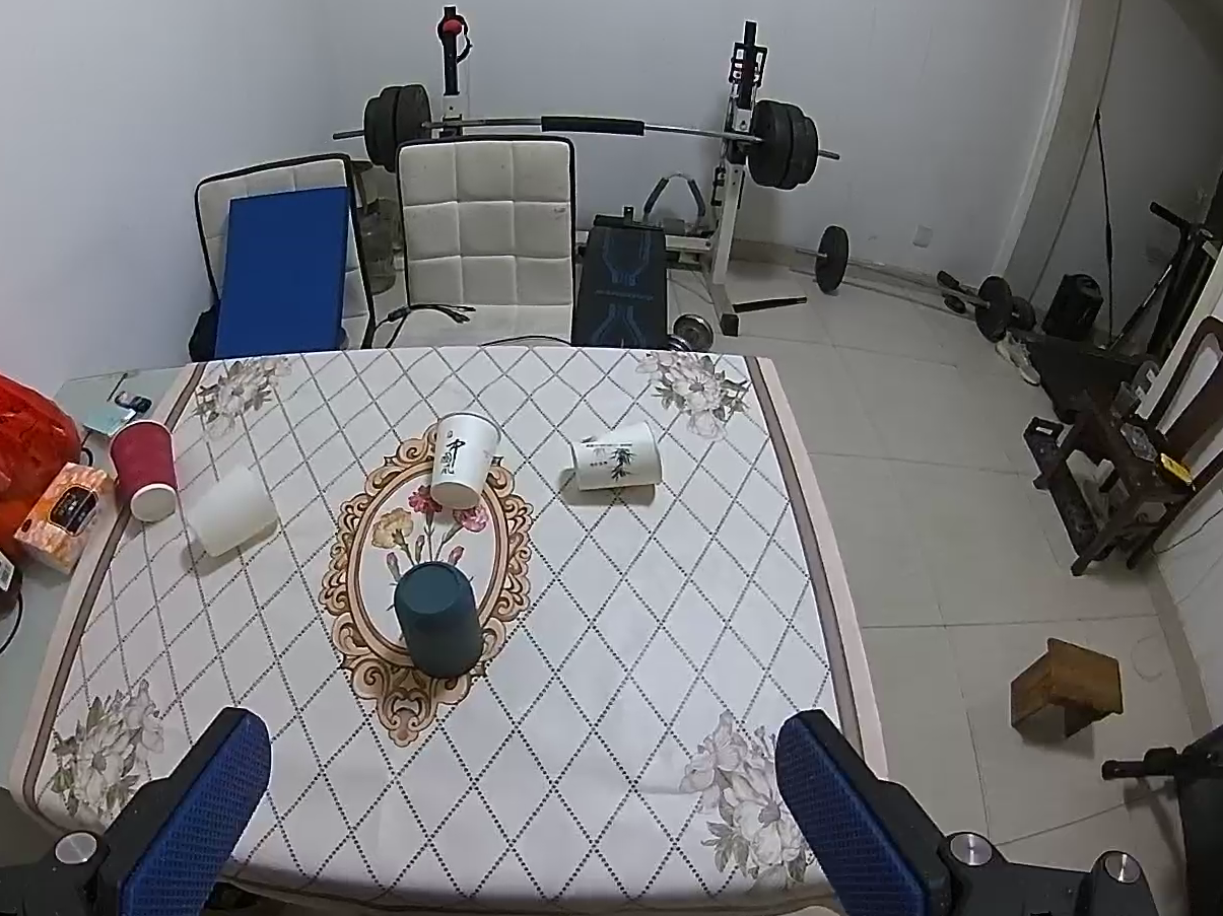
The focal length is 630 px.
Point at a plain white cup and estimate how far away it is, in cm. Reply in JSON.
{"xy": [232, 510], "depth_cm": 63.1}
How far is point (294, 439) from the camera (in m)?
0.755
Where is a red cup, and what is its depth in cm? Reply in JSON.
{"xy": [144, 470], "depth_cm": 65.0}
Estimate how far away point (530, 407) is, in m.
0.772
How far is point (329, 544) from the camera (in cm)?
65.4
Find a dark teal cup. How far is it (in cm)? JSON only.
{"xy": [435, 616], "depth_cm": 48.5}
